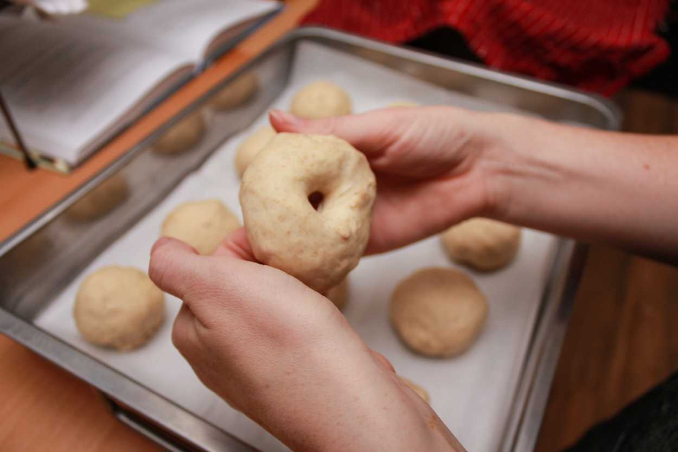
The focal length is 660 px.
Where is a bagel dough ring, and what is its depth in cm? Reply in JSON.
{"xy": [295, 214], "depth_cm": 34.3}
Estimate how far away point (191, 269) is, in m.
0.331
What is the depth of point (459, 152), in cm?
43.0
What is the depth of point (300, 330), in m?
0.308
